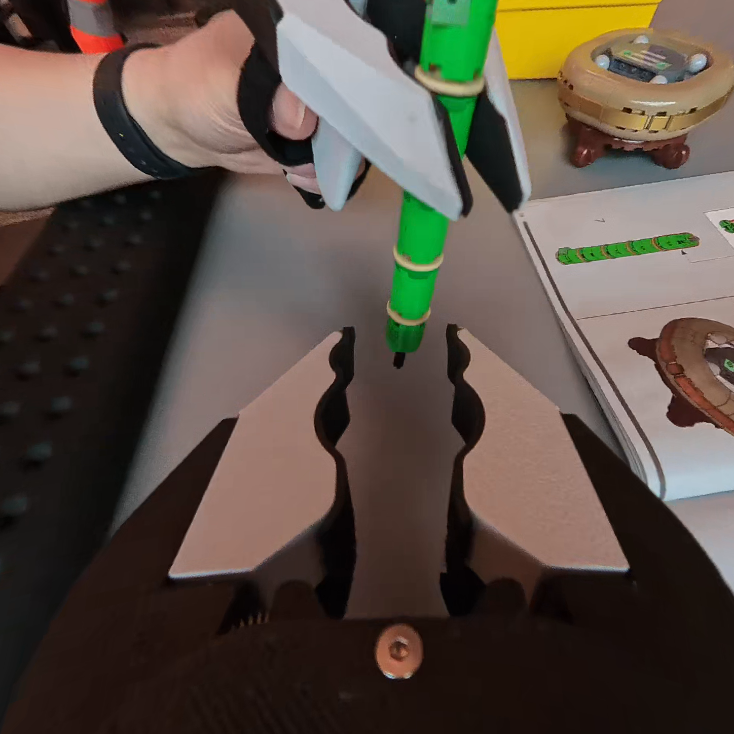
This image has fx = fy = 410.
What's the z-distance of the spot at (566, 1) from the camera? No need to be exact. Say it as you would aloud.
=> Twenty-nine centimetres
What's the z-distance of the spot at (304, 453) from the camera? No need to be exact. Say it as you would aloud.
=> Nine centimetres
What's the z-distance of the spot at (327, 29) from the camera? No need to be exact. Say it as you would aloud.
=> Ten centimetres
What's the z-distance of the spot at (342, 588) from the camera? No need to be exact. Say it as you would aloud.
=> Fifteen centimetres
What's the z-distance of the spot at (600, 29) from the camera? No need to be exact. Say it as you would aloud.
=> Thirty centimetres
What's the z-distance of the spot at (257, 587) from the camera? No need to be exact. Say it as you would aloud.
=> Seven centimetres
